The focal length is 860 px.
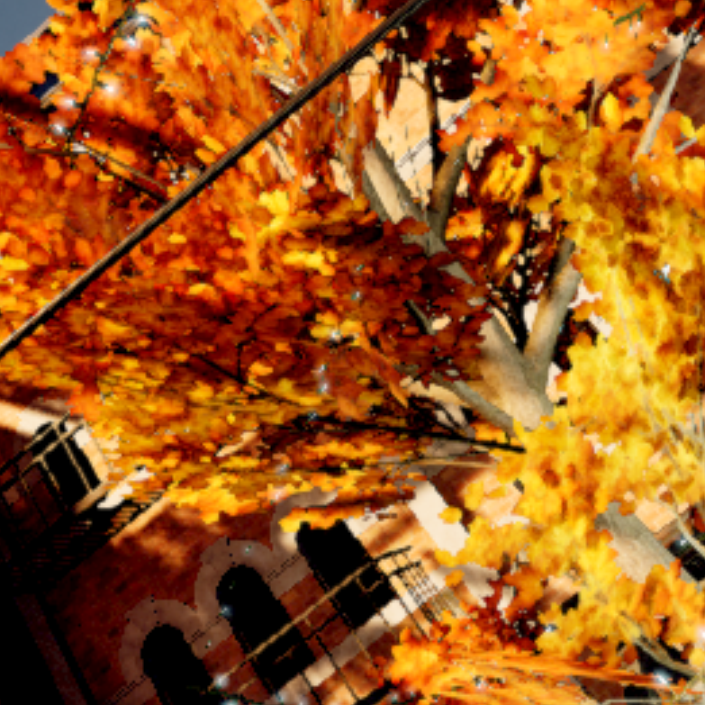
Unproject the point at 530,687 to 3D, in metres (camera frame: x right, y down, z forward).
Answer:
(0.57, 1.07, 3.03)

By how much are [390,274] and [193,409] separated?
1.26m

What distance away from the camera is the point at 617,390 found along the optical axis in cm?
352

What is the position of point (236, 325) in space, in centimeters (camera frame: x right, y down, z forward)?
(-46, -12, 332)

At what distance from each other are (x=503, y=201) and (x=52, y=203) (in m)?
3.28

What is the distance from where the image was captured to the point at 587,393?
3.45 meters

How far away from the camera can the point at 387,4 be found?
589 cm

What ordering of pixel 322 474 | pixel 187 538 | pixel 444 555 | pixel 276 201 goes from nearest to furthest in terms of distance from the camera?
pixel 276 201 → pixel 444 555 → pixel 322 474 → pixel 187 538

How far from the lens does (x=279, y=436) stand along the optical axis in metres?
5.31

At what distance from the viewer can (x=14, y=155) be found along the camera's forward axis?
3333mm

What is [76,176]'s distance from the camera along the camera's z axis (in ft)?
11.3

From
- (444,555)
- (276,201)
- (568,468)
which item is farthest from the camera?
(568,468)

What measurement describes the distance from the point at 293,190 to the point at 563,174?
1227mm

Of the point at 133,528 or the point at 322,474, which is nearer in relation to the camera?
the point at 322,474

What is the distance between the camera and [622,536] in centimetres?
423

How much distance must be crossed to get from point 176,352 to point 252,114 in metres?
1.04

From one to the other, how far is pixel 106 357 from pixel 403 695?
3227mm

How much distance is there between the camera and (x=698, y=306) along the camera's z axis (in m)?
3.71

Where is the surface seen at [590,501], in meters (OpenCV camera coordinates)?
(0.90, 0.54, 3.48)

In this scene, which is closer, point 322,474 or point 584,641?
point 584,641

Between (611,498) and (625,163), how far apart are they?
1323mm

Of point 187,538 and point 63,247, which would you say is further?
point 187,538

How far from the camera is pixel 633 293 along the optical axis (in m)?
3.54
